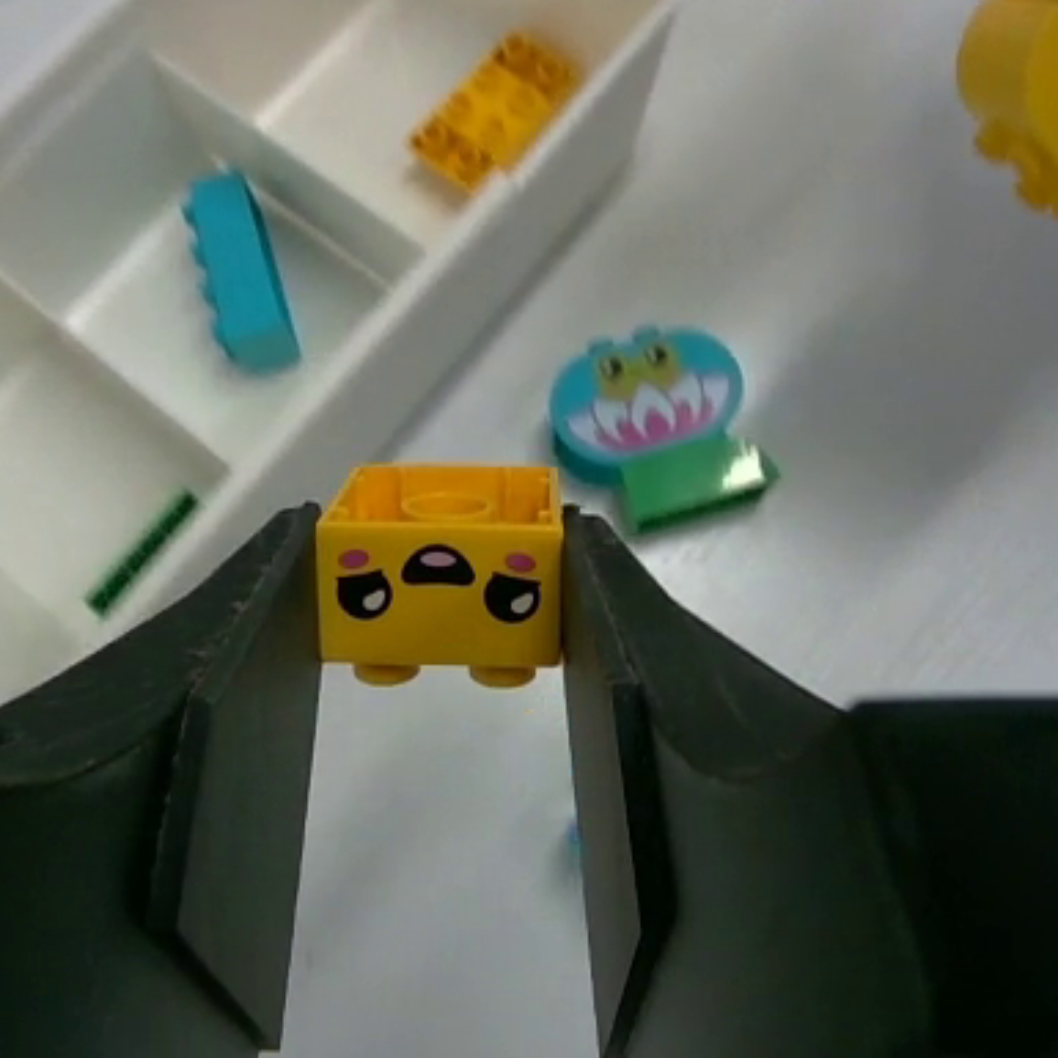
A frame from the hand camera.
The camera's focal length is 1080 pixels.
[request] Hey, quick question: would the green brick @ x=674, y=485 be too wide for the gripper if the fingers open to 4.8 centimeters? Write 1 for yes and 0 for no.
[reply] 0
[request] Pretend the robot grabs the green brick @ x=674, y=485 and brings it to the blue brick @ x=234, y=251. Does the gripper carry it left or right in the frame?
[reply] left
[request] Assess: is the blue brick @ x=234, y=251 too wide for a finger spread of 1.5 centimeters? Write 1 for yes and 0 for no.
[reply] 1
